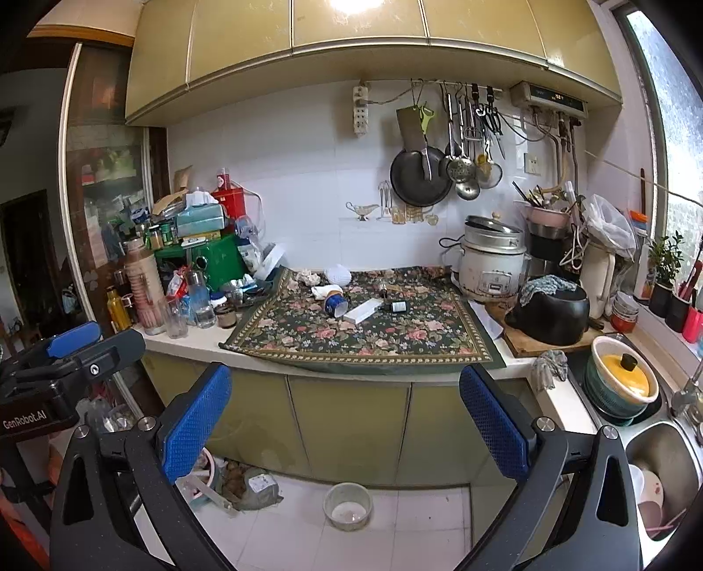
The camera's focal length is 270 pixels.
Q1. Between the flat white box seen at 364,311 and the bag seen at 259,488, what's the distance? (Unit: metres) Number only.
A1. 0.856

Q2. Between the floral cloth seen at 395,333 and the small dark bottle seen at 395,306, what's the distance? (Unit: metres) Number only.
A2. 0.114

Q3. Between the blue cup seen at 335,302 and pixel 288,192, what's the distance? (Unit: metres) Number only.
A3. 0.495

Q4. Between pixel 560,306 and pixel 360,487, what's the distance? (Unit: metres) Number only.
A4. 0.853

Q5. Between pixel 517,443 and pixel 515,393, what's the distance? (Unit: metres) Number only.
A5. 0.686

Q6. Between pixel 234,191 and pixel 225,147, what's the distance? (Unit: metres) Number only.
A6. 0.214

